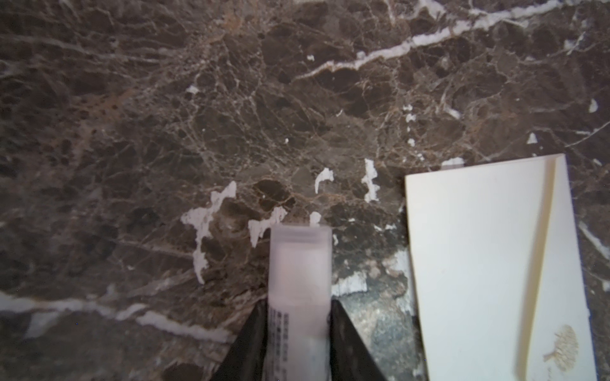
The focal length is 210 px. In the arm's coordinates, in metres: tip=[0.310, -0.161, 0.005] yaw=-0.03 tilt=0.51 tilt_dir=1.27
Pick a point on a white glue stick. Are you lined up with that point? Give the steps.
White glue stick: at (297, 360)
Spot straight below the gripper: (295, 313)
Error right in the picture ≈ -0.002 m
Error up in the picture ≈ -0.006 m
Picture right, in the arm's axes = (cos(yaw), sin(yaw)) = (cos(-0.03), sin(-0.03)) = (1.000, -0.030)
Picture up, in the arm's axes = (-sin(yaw), cos(yaw)) = (0.030, 1.000)
Move = error right · picture right + error up · picture up = -0.002 · (1.000, -0.030) + (-0.006) · (0.030, 1.000) = (-0.002, -0.006) m
New position = tip + move = (0.310, -0.161) + (-0.002, -0.006) = (0.308, -0.167) m
Distance to move = √((-0.002)² + (-0.006)²) = 0.006 m
Lined up (within 0.02 m)? 0.006 < 0.02, so yes
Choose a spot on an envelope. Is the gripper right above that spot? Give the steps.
Envelope: at (503, 308)
Spot straight below the gripper: (295, 313)
Error right in the picture ≈ 0.115 m
Error up in the picture ≈ -0.010 m, after correcting for the viewing angle (in raw pixels, the point is above the landing spot)
Picture right, in the arm's axes = (cos(yaw), sin(yaw)) = (cos(-0.03), sin(-0.03)) = (1.000, -0.030)
Picture up, in the arm's axes = (-sin(yaw), cos(yaw)) = (0.030, 1.000)
Move = error right · picture right + error up · picture up = 0.115 · (1.000, -0.030) + (-0.010) · (0.030, 1.000) = (0.115, -0.013) m
New position = tip + move = (0.310, -0.161) + (0.115, -0.013) = (0.425, -0.174) m
Distance to move = √(0.115² + (-0.013)²) = 0.116 m
Lined up (within 0.02 m)? 0.116 ≥ 0.02, so no
